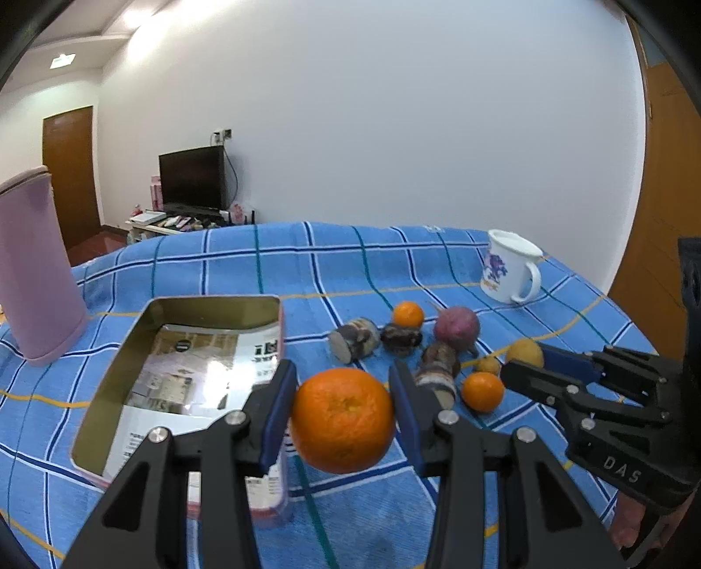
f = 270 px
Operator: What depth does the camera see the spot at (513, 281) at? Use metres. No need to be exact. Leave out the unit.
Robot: 0.36
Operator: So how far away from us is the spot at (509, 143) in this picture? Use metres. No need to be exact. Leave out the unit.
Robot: 0.97
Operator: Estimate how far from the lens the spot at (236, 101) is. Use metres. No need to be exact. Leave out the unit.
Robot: 1.34
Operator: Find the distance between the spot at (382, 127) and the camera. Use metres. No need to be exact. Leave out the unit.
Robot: 1.17
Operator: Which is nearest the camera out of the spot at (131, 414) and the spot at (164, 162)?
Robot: spot at (131, 414)
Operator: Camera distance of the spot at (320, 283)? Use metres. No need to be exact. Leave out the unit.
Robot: 0.37
